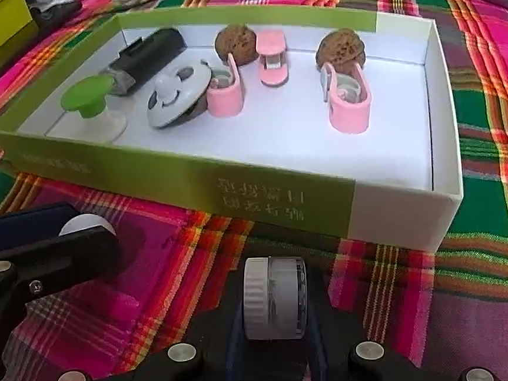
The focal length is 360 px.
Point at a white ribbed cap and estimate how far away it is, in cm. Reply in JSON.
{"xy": [274, 297], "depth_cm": 10.3}
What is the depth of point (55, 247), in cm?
10.7
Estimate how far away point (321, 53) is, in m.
0.20
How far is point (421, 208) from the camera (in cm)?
11.7
